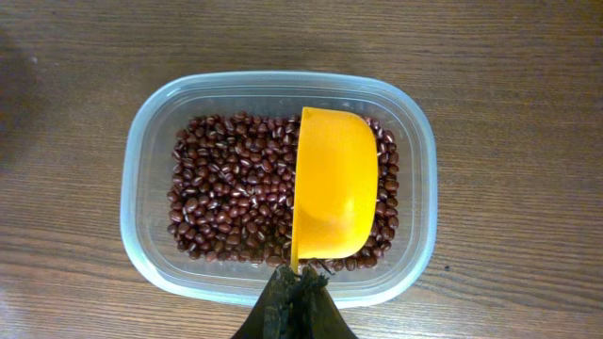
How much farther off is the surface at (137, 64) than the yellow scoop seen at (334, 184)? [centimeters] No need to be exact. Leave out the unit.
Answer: 14
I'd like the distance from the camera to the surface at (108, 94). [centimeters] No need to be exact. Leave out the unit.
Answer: 24
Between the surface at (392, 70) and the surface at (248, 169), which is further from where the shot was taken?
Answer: surface at (392, 70)
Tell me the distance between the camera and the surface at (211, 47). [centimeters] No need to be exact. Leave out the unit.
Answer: 24
